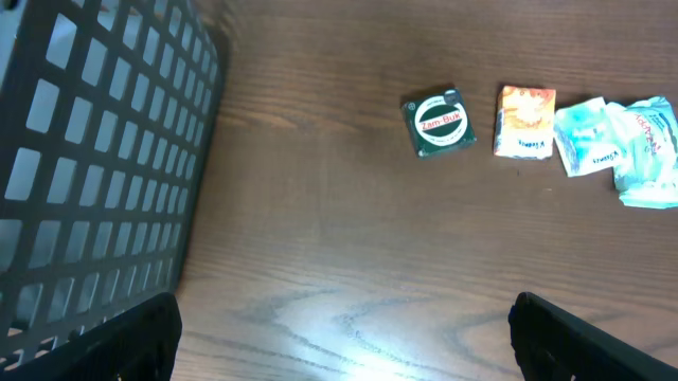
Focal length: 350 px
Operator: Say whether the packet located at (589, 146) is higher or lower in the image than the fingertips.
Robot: In the image, the packet located at (589, 146) appears higher than the fingertips.
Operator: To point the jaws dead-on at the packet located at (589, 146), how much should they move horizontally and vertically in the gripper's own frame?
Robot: Shift 255 mm right and 40 mm down.
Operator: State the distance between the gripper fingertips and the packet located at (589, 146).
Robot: That's about 370 mm.
